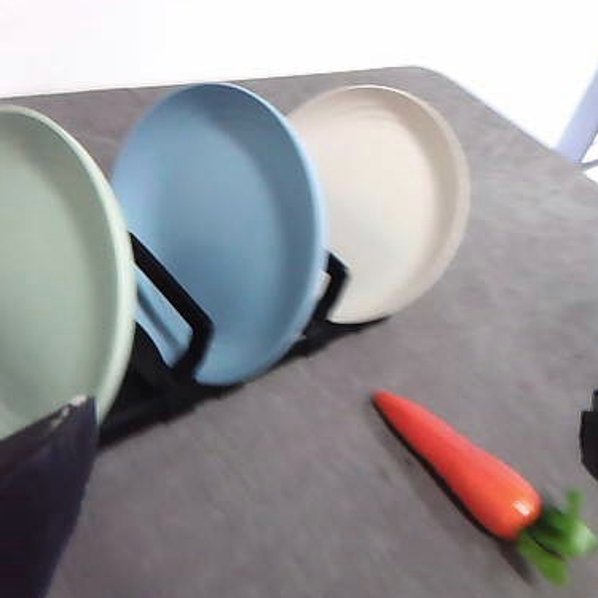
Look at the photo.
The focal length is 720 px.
The forward distance from the fingertips along the tool axis to the carrot seen at <468, 472> is 31.7 cm.
The planar move that aligns the end effector with the carrot seen at <468, 472> is 8.8 cm to the right and 24.1 cm down.
The gripper's remaining advance to be level with the rack seen at <165, 369> is 33.2 cm.
To bring the tool in line with the rack seen at <165, 369>, nudge it left.
